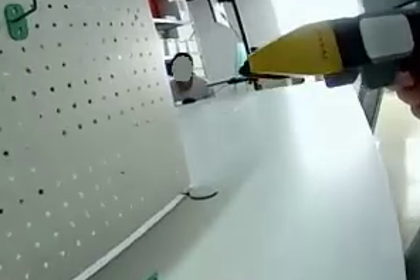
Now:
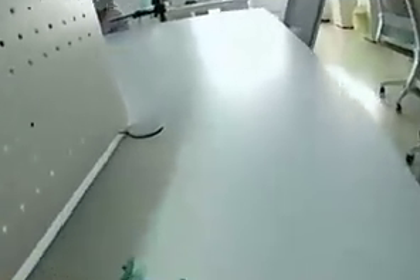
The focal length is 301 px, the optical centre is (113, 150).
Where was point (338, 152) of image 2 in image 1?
[344, 222]
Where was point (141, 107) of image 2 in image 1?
[203, 173]
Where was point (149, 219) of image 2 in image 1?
[181, 256]
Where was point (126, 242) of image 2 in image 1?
[160, 268]
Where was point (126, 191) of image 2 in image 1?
[173, 235]
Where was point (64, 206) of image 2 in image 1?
[126, 239]
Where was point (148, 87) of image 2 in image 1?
[219, 157]
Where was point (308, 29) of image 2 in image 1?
[372, 104]
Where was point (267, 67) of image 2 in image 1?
[322, 144]
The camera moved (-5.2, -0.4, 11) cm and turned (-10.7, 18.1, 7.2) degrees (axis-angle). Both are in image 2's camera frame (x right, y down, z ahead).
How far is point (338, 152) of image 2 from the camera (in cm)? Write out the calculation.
In image 1: (344, 222)
Lens distortion: too large to triangulate
Depth ≈ 25.0 cm
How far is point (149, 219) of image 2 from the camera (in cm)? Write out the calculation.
In image 1: (181, 256)
Lens distortion: too large to triangulate
Depth ≈ 26.2 cm
